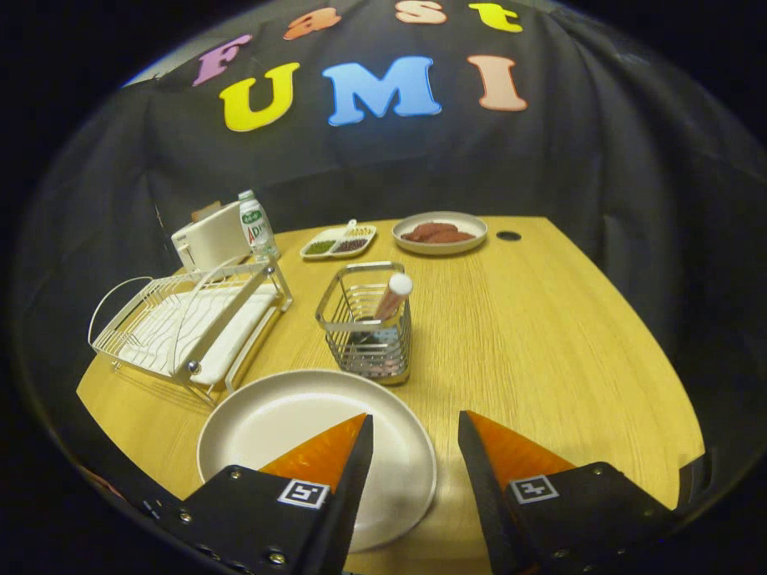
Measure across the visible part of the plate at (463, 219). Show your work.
Real size ≈ 20.6 cm
Opposite edges: (392, 233), (486, 233)
Apparent size = 486 - 392 = 94 px
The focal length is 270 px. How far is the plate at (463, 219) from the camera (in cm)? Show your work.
Distance from the camera = focal length × real size / apparent size = 270 × 20.6 / 94 = 59.2 cm
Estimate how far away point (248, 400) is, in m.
0.23
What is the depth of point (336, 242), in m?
0.57
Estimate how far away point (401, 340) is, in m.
0.24
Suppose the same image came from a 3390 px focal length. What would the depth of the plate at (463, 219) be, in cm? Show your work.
Distance from the camera = focal length × real size / apparent size = 3390 × 20.6 / 94 = 742.9 cm
